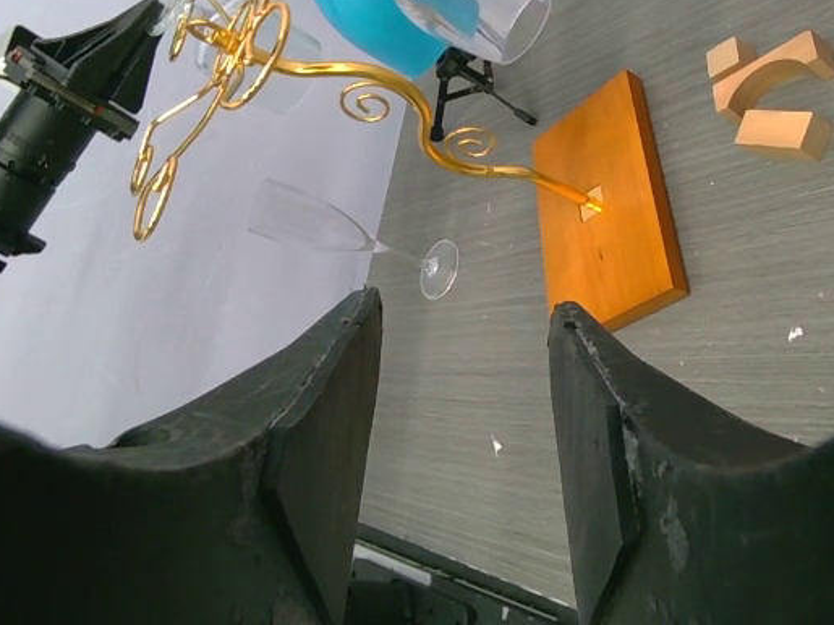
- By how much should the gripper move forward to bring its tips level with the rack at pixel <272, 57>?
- 0.268 m.
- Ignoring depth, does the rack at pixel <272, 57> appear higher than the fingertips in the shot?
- Yes.
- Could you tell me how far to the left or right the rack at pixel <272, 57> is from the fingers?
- Left by 0.120 m.
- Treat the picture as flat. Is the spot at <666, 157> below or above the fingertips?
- Above.
